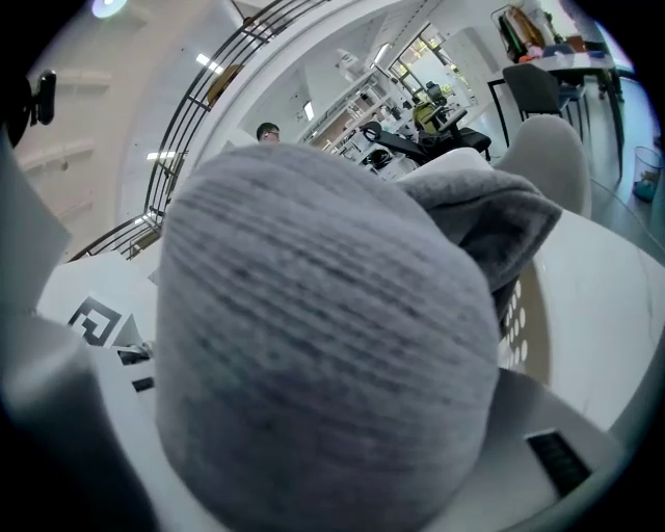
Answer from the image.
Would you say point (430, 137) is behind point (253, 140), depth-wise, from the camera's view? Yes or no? No
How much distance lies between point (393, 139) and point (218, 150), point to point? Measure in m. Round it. 2.5 metres
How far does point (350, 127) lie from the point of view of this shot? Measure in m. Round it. 1.8 metres from the camera.
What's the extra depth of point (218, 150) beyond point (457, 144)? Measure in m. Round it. The gap is 1.0 metres.
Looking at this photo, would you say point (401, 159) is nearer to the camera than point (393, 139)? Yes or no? No
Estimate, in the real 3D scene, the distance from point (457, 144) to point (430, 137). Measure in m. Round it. Close to 0.3 metres.
